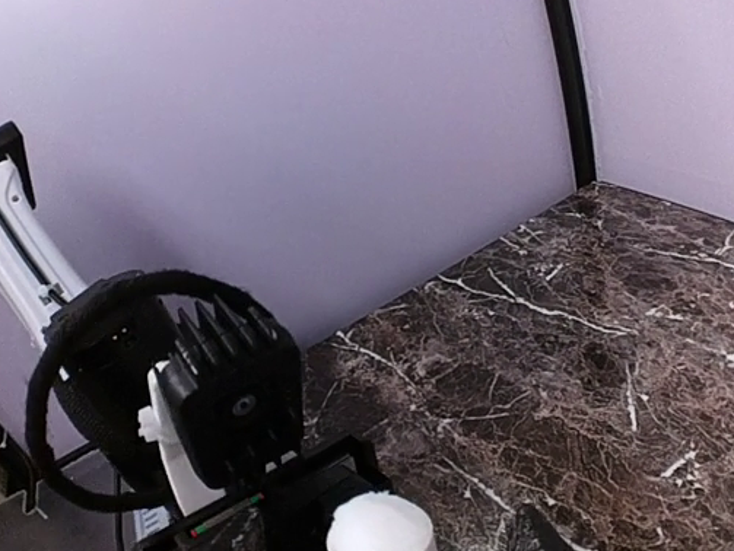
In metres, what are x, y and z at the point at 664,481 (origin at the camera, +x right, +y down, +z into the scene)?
(0.239, 0.167, 0.331)

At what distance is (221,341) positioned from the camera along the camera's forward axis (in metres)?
0.12

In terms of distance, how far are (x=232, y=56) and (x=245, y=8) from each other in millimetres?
59

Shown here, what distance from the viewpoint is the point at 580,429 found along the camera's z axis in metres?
0.41

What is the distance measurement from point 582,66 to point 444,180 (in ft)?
1.06

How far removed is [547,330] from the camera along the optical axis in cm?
53.0

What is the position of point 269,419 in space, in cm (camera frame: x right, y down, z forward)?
(-2.7, 4.0, 13.3)

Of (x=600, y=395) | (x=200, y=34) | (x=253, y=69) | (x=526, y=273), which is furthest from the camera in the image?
(x=526, y=273)

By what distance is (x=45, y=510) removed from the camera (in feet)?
1.63

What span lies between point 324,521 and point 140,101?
0.49 metres

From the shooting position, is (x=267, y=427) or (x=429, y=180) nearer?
(x=267, y=427)

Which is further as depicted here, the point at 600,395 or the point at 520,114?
the point at 520,114

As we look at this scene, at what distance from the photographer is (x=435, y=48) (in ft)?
2.08

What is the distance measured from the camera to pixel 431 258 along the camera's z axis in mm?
747

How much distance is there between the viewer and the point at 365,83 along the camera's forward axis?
609 mm

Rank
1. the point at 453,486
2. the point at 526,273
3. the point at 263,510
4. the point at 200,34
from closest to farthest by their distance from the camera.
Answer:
the point at 263,510, the point at 453,486, the point at 200,34, the point at 526,273

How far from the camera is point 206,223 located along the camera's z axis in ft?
1.88

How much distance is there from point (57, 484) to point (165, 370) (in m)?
0.06

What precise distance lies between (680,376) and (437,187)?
0.43m

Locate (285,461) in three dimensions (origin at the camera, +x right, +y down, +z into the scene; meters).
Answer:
(-0.031, 0.071, 0.180)

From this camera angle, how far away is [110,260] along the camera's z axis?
53.3cm

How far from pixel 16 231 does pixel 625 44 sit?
784 millimetres

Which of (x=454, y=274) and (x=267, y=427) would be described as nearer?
(x=267, y=427)
